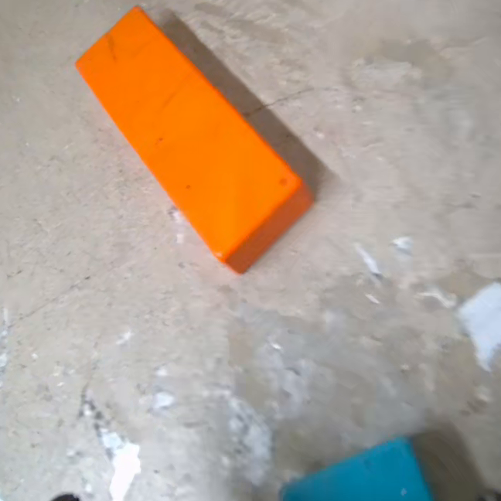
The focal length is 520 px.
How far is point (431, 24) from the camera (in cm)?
15.2
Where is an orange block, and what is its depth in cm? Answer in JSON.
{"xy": [223, 175], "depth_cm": 13.9}
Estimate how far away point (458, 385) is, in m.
0.12
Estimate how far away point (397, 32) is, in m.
0.15
